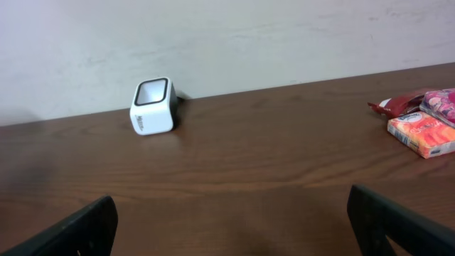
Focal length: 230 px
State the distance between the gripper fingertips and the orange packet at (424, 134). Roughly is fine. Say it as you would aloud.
Thirty-six centimetres

